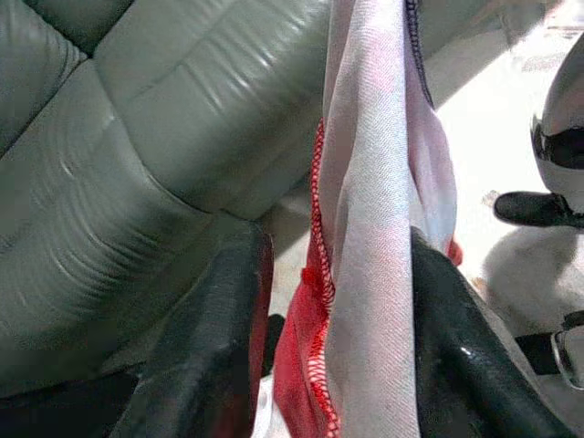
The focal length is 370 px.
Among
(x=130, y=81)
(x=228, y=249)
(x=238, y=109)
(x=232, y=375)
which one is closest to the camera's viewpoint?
(x=232, y=375)

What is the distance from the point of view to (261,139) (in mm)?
604

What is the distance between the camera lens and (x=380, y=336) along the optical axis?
0.063 metres

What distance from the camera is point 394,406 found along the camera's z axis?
60 mm

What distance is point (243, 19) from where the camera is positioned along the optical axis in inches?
23.29

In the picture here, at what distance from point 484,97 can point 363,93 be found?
83.2 cm

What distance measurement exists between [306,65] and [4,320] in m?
0.640

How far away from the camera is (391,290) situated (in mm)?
63

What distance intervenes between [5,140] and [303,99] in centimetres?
65.8

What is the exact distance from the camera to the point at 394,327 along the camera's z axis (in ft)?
0.204

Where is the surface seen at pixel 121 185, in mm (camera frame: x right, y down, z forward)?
(-277, -51, 588)

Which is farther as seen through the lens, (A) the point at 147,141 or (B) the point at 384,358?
(A) the point at 147,141

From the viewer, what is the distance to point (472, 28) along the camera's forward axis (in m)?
0.823

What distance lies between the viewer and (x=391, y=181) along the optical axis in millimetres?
67

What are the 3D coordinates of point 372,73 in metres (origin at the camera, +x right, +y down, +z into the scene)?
(0.015, -0.028, 0.070)

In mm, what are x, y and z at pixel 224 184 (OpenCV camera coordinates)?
(-121, -57, 633)

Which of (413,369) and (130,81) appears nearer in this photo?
(413,369)

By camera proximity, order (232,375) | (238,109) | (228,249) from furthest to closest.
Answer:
(238,109) > (228,249) > (232,375)

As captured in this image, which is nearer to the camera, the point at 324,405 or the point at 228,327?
the point at 228,327

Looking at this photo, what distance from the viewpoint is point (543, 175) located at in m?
0.466

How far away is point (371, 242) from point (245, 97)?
1.756ft

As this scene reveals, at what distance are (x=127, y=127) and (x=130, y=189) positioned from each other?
127 millimetres

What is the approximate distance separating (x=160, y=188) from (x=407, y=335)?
57.7 cm
